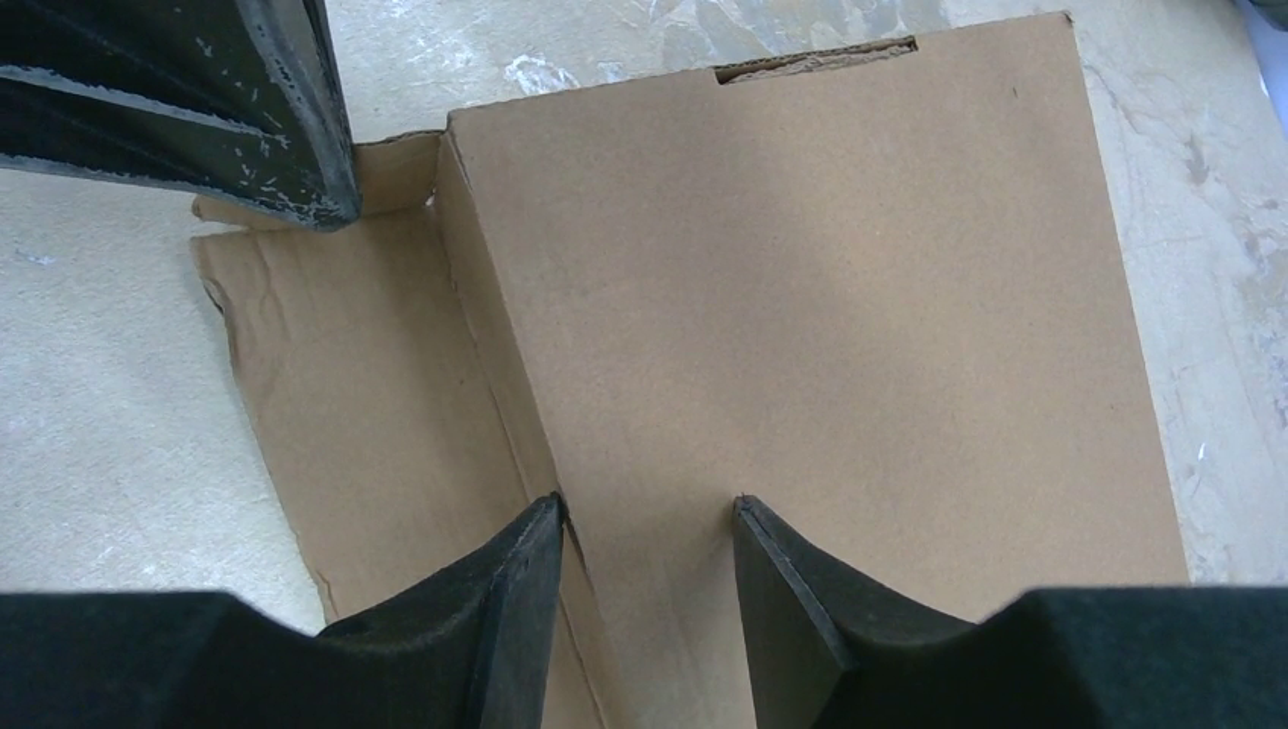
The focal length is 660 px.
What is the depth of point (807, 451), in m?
0.155
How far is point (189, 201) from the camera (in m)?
0.165
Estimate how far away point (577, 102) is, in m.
0.138
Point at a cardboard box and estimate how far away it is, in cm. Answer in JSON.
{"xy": [749, 280], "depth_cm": 15.1}
